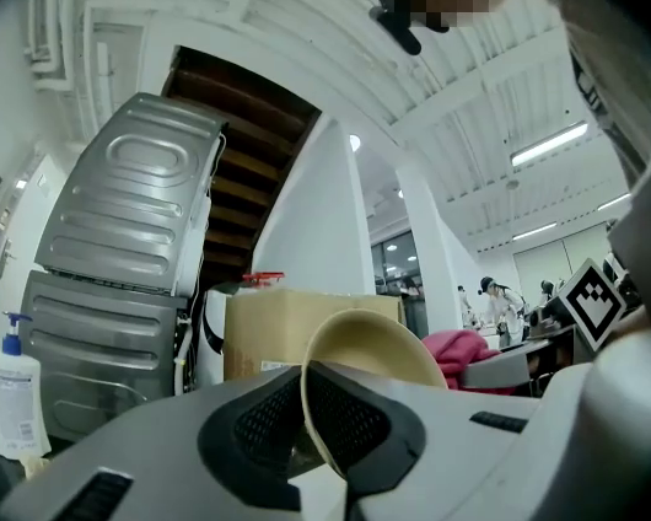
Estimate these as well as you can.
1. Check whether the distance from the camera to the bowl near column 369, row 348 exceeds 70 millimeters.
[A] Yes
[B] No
A
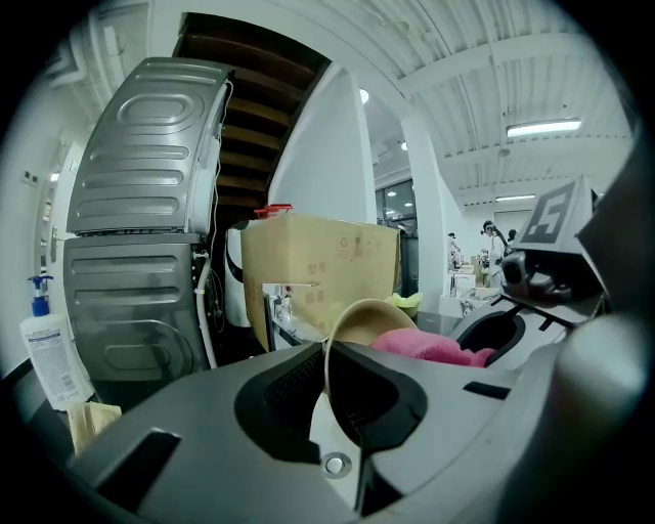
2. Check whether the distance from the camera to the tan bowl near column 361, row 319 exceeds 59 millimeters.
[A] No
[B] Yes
B
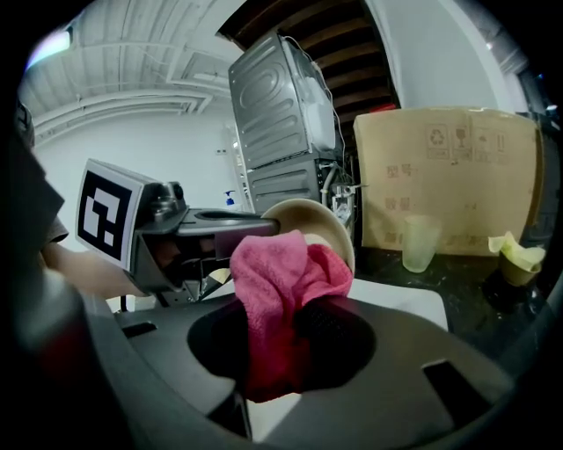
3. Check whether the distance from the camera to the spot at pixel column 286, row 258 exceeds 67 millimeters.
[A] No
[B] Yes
B
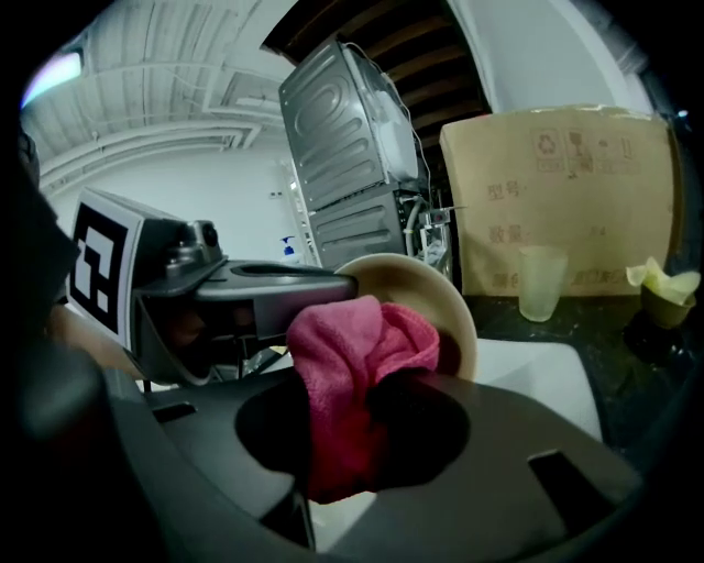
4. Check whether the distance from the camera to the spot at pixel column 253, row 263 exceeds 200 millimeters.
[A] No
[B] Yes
A
